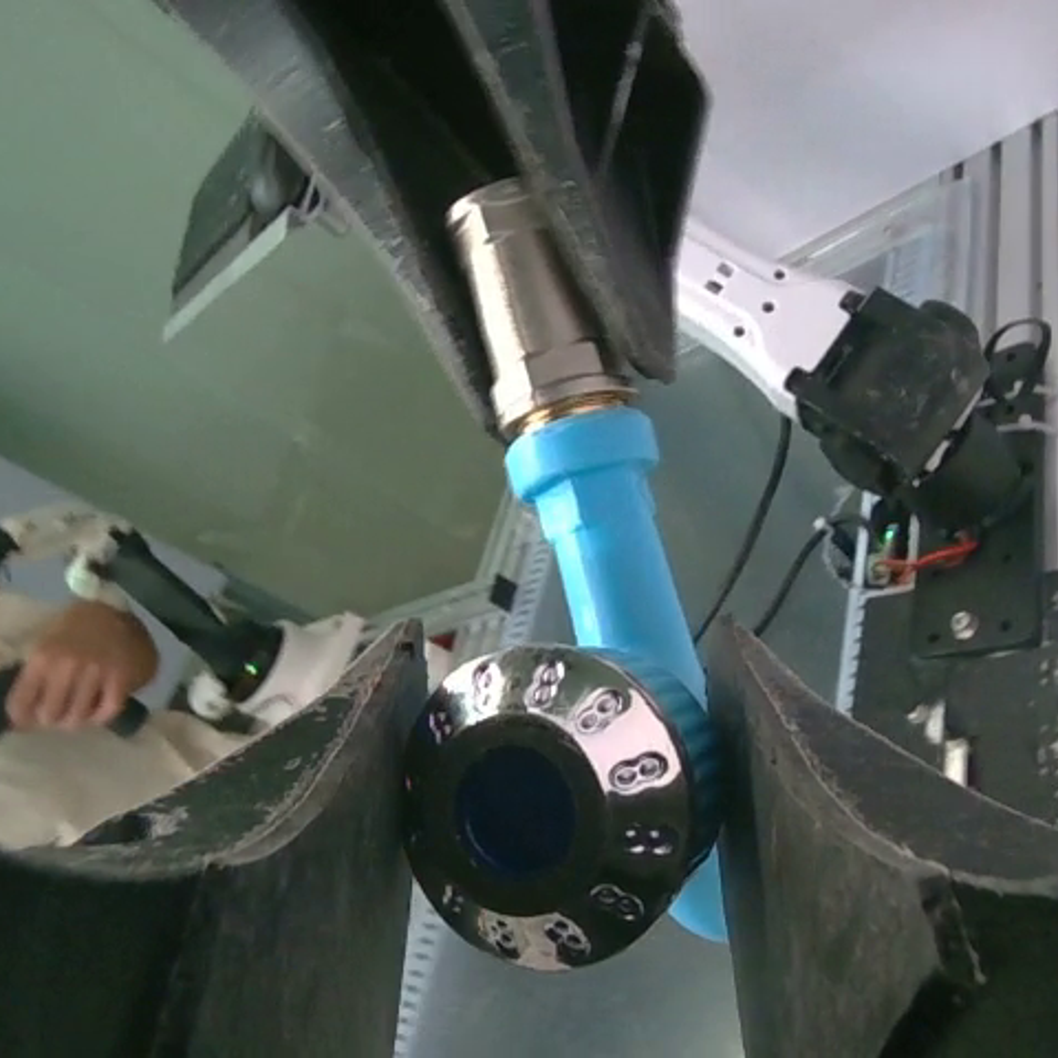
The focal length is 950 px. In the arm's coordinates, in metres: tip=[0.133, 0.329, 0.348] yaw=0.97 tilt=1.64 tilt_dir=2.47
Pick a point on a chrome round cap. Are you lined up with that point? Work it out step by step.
Chrome round cap: at (558, 832)
Going straight down, the gripper lands at: (612, 659)
Gap right in the image ≈ 0.005 m (as if seen from straight overhead; perspective puts the point's pixel left of the landing spot)
Gap up in the image ≈ -0.038 m
Image right, in the arm's axes = (cos(yaw), sin(yaw)) = (cos(0.97), sin(0.97)) = (0.565, 0.825)
Image up, in the arm's axes = (-sin(yaw), cos(yaw)) = (-0.825, 0.565)
Move = gap right × image right + gap up × image up = 0.005 × (0.565, 0.825) + (-0.038) × (-0.825, 0.565) = (0.034, -0.017) m
Goal = tip + move = (0.133, 0.329) + (0.034, -0.017) = (0.167, 0.312) m
Length of the move = √(0.034² + (-0.017)²) = 0.038 m
Lined up (within 0.02 m)? 0.038 ≥ 0.02, so no
